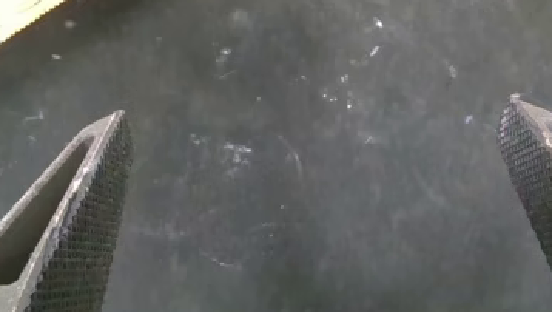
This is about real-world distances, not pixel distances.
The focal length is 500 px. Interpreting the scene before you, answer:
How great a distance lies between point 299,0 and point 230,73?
0.056 m

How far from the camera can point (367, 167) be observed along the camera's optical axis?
26.5 centimetres

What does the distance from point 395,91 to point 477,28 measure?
2.53 inches

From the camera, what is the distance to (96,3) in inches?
9.84

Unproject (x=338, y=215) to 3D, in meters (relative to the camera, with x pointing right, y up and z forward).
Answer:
(0.033, -0.031, 0.260)

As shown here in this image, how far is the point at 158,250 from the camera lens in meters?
0.245

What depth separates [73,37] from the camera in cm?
24.7

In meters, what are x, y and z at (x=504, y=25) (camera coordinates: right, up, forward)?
(0.134, 0.076, 0.287)

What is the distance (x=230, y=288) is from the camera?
249mm

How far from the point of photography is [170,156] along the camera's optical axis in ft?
0.820

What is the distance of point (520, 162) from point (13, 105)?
0.735 feet

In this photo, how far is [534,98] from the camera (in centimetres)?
28.6

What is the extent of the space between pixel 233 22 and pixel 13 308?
211 millimetres

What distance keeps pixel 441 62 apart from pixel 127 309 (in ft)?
0.690

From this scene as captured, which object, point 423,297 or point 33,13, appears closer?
point 33,13

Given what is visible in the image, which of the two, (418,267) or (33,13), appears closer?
(33,13)

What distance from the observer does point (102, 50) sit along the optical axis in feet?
0.816

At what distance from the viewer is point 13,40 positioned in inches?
9.51

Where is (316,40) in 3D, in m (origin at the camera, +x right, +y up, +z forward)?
(0.022, 0.062, 0.267)

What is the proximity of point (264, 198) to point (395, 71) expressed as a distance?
0.100 m
